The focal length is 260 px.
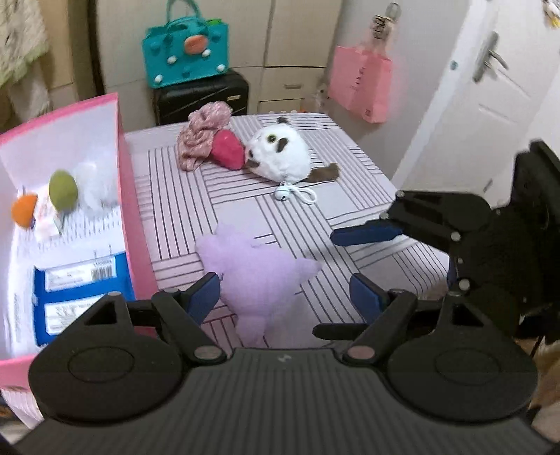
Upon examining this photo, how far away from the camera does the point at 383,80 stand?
2.651ft

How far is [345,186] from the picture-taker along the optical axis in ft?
1.217

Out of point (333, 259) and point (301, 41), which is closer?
point (333, 259)

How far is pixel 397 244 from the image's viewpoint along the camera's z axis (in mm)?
316

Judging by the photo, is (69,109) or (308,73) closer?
(69,109)

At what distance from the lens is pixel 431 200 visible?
0.622 feet

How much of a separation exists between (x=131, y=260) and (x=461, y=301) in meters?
0.163

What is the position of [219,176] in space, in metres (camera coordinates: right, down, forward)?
(-0.083, -0.053, 0.338)

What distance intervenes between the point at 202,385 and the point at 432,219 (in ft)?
0.635

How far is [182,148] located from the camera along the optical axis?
12.54 inches

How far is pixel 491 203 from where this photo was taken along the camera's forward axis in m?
1.343

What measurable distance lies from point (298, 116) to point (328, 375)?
0.496m

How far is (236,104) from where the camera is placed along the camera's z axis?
90.6cm

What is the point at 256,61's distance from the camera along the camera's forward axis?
1.012 meters

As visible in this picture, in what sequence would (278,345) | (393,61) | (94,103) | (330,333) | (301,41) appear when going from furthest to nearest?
(301,41), (393,61), (94,103), (278,345), (330,333)

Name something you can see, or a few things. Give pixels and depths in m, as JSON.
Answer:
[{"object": "pink bag", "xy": [361, 84], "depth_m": 0.908}, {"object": "teal bag", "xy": [186, 53], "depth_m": 0.703}, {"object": "white fluffy toy", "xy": [283, 155], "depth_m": 0.306}, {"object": "striped table", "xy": [350, 161], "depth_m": 0.415}, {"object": "white door", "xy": [490, 105], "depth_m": 0.764}, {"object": "green ball", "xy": [63, 191], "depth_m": 0.222}]

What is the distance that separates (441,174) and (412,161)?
25.8 centimetres

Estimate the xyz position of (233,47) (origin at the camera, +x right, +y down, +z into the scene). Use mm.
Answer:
(-206, -703, 916)
